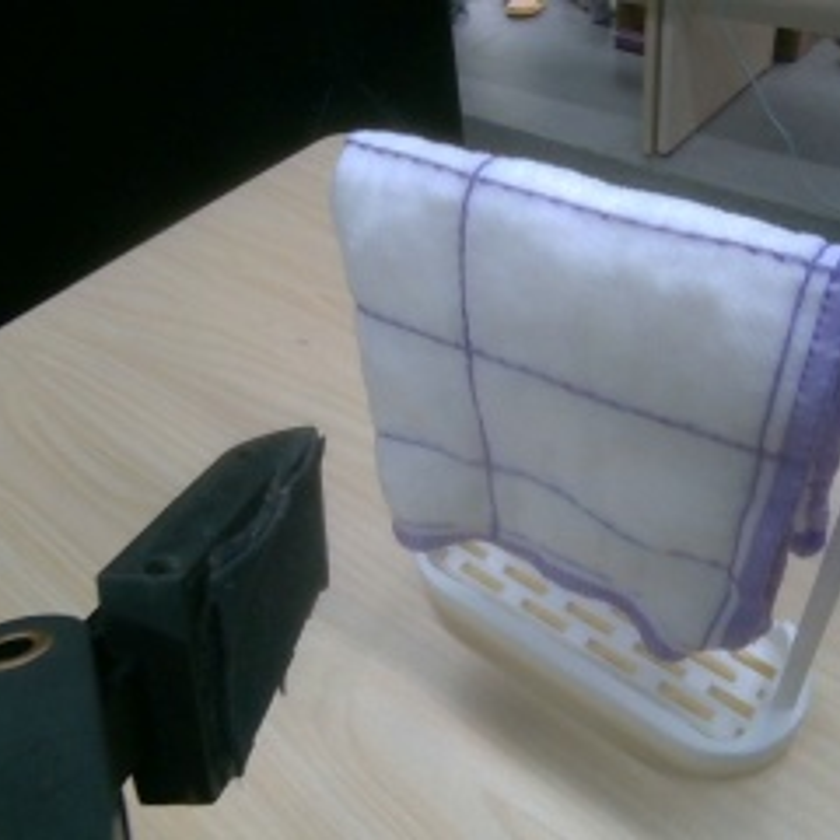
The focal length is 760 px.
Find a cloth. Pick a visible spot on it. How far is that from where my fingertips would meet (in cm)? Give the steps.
Where the fingertips would meet: at (576, 478), depth ≈ 11.2 cm
Cloth: at (617, 351), depth ≈ 17.0 cm
Forward = object depth − fingertip depth = 17.0 − 11.2 = 5.8 cm
Right of the fingertips ≈ 1.4 cm
Down from the fingertips ≈ -2.4 cm
Total distance = √(forward² + right² + down²) = √(5.8² + 1.4² + (-2.4)²) = 6.4 cm
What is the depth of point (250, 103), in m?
1.340
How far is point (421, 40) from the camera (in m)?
1.365
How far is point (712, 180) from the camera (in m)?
1.670
